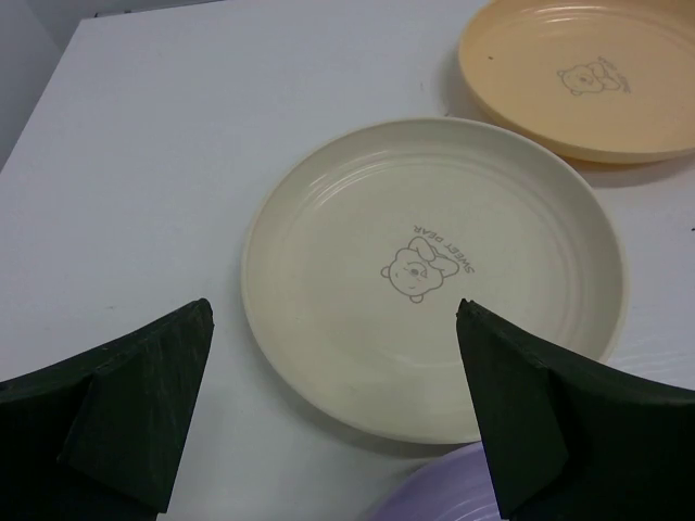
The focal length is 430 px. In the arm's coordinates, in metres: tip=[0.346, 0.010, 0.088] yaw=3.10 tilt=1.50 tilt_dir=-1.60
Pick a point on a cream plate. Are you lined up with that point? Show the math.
Cream plate: pixel (434, 271)
Going straight down, the gripper lands at: (354, 387)
Error right in the image ≈ 0.046 m
Error up in the image ≈ 0.064 m
Image right, in the arm's axes = (cos(yaw), sin(yaw)) = (cos(3.10), sin(3.10)) = (-0.999, 0.042)
Image up, in the arm's axes = (-sin(yaw), cos(yaw)) = (-0.042, -0.999)
Move = error right * image right + error up * image up = 0.046 * (-0.999, 0.042) + 0.064 * (-0.042, -0.999) = (-0.049, -0.062) m
Goal = tip + move = (0.346, 0.010) + (-0.049, -0.062) = (0.297, -0.052) m
Length of the move = sqrt((-0.049)^2 + (-0.062)^2) = 0.079 m
Lined up (within 0.02 m)? 0.079 >= 0.02, so no
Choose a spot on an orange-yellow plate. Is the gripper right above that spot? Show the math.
Orange-yellow plate: pixel (585, 77)
Going straight down, the gripper lands at: (354, 387)
Error right in the image ≈ 0.178 m
Error up in the image ≈ 0.222 m
Image right, in the arm's axes = (cos(yaw), sin(yaw)) = (cos(3.10), sin(3.10)) = (-0.999, 0.042)
Image up, in the arm's axes = (-sin(yaw), cos(yaw)) = (-0.042, -0.999)
Move = error right * image right + error up * image up = 0.178 * (-0.999, 0.042) + 0.222 * (-0.042, -0.999) = (-0.187, -0.214) m
Goal = tip + move = (0.346, 0.010) + (-0.187, -0.214) = (0.159, -0.204) m
Length of the move = sqrt((-0.187)^2 + (-0.214)^2) = 0.284 m
Lined up (within 0.02 m)? 0.284 >= 0.02, so no
